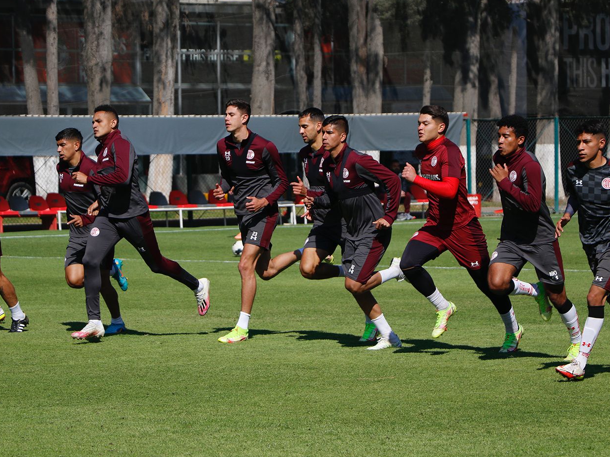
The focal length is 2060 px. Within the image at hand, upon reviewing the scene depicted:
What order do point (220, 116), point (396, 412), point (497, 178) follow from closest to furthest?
point (396, 412) < point (497, 178) < point (220, 116)

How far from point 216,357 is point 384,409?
4.37 meters

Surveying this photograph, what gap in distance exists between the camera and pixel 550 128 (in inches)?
2778

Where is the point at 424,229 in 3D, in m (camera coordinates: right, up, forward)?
(1.04, -0.01, 17.85)

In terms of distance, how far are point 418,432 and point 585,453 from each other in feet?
4.38

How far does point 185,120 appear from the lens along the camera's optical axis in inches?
2166

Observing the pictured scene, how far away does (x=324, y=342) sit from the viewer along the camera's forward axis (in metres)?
19.0

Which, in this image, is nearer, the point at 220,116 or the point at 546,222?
the point at 546,222

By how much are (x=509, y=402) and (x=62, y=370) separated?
4.29m

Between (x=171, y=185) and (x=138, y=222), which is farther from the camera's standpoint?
(x=171, y=185)

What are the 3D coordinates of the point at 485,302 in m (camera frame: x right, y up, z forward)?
(2.18, -0.89, 24.90)

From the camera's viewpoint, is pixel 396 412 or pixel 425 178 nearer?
pixel 396 412

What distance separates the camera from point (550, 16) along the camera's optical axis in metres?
77.9

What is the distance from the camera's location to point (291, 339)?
63.8 ft

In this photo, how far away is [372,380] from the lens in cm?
1535

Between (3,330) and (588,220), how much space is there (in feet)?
23.7

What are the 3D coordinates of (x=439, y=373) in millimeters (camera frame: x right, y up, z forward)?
(1029, -1108, 15779)

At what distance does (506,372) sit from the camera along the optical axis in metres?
15.7

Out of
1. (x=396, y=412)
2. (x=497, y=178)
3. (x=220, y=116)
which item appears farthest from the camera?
(x=220, y=116)

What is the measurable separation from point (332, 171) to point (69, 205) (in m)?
3.37

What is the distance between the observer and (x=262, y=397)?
46.6 ft

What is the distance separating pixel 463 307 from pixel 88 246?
6.34 meters

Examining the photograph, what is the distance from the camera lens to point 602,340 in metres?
18.9
